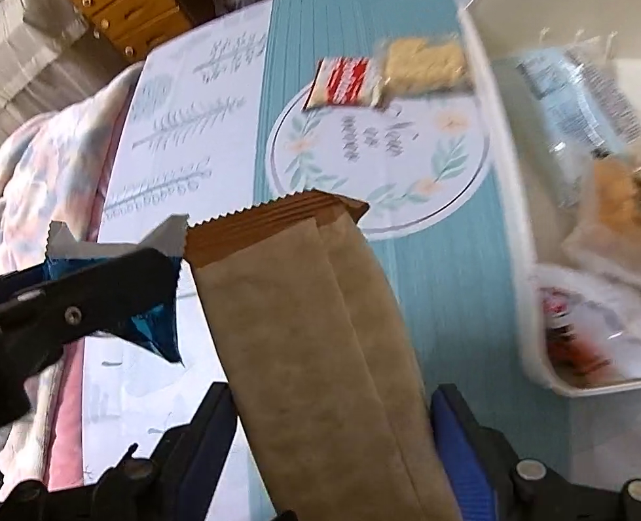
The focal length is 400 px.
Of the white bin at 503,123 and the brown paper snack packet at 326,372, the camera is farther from the white bin.
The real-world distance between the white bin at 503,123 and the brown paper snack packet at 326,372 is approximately 17.5 centimeters.
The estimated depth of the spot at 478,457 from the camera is 7.6 centimeters.
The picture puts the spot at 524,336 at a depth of 22.9 centimeters.
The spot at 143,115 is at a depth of 46.0 centimeters.
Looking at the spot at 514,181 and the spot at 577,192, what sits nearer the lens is the spot at 514,181.
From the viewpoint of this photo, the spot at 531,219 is 25.6 centimeters away.
